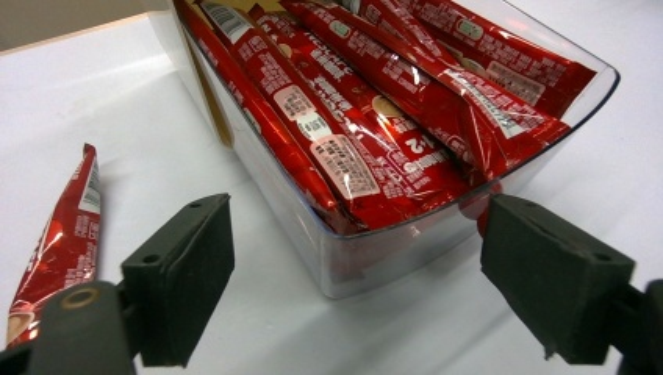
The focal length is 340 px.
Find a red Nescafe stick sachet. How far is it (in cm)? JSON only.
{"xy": [61, 269], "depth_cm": 14.0}
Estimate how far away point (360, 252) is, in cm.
9.8
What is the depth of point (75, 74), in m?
0.29
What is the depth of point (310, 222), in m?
0.10
